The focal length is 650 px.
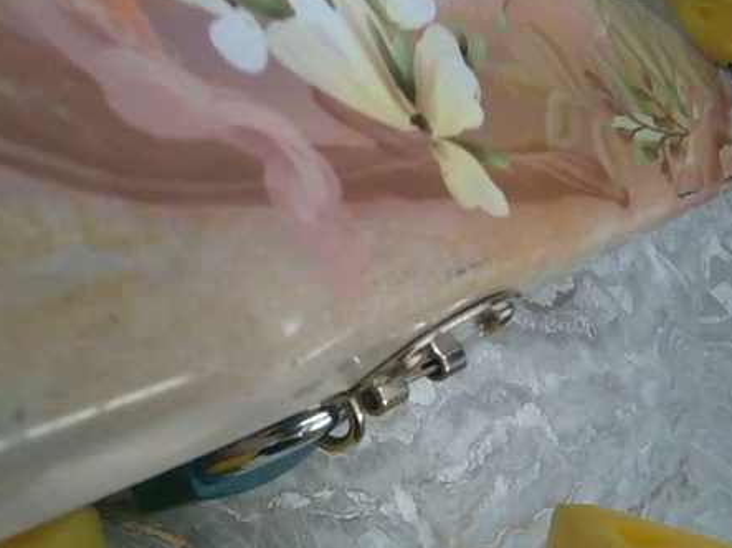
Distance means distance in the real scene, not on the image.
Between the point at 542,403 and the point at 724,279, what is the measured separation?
19.7 cm

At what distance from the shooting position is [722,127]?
134 millimetres

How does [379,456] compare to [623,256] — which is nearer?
[379,456]

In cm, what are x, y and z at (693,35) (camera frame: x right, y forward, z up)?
(5.9, 12.3, 4.3)

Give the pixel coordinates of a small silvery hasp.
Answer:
(433, 360)

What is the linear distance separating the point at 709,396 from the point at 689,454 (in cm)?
4.1

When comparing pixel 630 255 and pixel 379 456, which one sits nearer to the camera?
pixel 379 456

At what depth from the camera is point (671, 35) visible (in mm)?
128

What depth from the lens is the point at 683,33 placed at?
13.1cm

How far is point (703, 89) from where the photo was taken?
0.131 metres

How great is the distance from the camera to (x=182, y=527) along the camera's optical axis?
115 mm

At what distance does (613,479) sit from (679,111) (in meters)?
0.132

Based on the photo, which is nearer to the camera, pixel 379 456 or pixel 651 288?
pixel 379 456

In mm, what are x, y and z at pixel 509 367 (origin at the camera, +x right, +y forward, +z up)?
(43, 199, -28)

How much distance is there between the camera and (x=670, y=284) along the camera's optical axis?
299 mm

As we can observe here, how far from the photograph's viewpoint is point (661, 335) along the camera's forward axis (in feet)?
0.897

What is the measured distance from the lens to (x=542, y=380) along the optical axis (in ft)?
0.680
